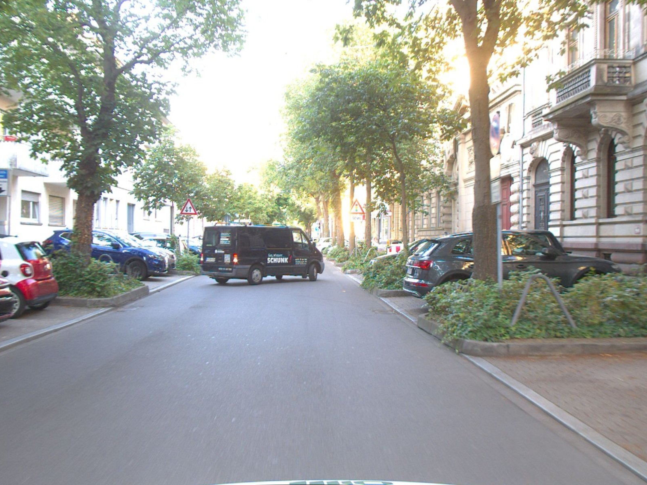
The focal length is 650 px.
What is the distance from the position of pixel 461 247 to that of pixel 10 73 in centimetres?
1038

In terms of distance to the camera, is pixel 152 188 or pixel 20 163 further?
pixel 152 188

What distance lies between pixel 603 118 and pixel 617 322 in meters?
9.25

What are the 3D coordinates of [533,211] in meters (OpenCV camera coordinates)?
(7.97, -1.13, 25.01)

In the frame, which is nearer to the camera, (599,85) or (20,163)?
(599,85)

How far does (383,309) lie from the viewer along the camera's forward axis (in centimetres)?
1539

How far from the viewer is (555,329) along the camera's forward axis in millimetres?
9254

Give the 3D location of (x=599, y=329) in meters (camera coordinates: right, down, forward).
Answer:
(3.89, 1.17, 9.35)

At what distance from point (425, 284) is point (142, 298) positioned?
8.21 metres

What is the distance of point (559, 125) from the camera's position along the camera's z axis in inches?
782

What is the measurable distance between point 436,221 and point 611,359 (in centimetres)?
3265

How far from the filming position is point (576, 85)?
1855 centimetres

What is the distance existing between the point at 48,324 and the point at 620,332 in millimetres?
9647

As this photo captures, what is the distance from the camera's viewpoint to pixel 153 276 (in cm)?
2499

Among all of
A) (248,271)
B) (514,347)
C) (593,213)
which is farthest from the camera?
(248,271)

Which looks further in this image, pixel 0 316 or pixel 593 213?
pixel 593 213

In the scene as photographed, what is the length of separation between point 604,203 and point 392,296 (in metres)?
6.99

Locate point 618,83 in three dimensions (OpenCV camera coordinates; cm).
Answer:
(773, -397, 1730)

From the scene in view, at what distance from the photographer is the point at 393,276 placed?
18701 mm

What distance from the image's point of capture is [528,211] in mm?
25049

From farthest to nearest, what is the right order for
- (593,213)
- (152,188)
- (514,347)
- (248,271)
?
(152,188) → (248,271) → (593,213) → (514,347)

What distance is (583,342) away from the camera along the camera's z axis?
346 inches

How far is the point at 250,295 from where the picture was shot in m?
18.4
